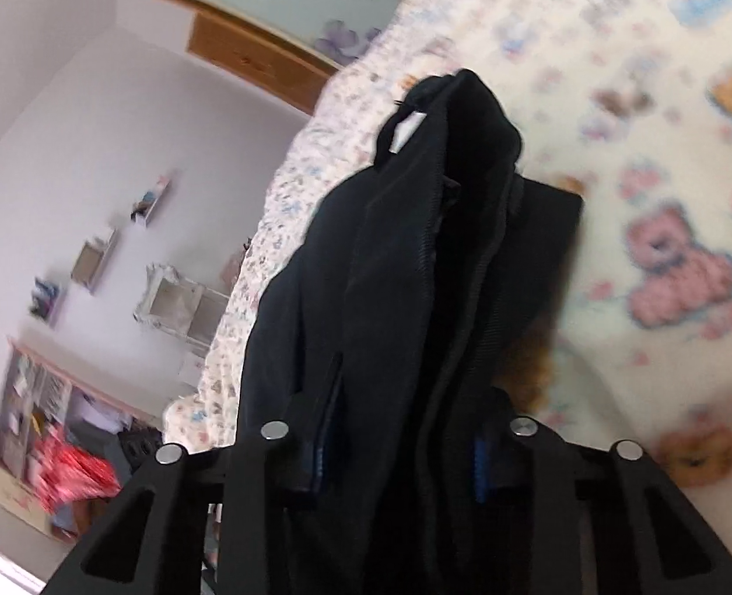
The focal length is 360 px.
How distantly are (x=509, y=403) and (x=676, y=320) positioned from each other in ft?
0.16

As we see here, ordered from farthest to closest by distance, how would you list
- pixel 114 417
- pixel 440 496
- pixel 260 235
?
pixel 114 417 > pixel 260 235 > pixel 440 496

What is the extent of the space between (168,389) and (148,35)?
3303 millimetres

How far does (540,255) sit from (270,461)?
0.10 meters

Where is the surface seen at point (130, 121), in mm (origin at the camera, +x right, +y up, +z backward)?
(-2050, 1421, -2305)

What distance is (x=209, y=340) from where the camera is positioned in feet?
7.25

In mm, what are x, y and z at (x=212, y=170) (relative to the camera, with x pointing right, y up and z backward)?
(-1292, 1020, -2650)

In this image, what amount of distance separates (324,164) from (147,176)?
96.11 inches

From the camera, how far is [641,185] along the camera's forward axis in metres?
0.08

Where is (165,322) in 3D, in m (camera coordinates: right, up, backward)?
(-1.290, -0.178, -2.056)

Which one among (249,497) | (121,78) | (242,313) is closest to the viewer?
(249,497)

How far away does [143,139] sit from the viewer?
2.36 meters

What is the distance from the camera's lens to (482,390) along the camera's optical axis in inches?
3.66

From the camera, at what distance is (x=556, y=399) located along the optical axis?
0.299 ft

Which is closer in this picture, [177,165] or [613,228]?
[613,228]

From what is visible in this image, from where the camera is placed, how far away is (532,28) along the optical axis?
0.17 meters

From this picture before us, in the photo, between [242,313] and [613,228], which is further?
[242,313]

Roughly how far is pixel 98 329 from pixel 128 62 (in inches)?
97.43

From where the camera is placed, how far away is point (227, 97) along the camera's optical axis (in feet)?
9.36

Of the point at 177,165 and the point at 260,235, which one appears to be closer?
the point at 260,235

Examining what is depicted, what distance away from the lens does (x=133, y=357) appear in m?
2.04

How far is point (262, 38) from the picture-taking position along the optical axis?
1897 mm

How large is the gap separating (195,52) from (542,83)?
12.320ft
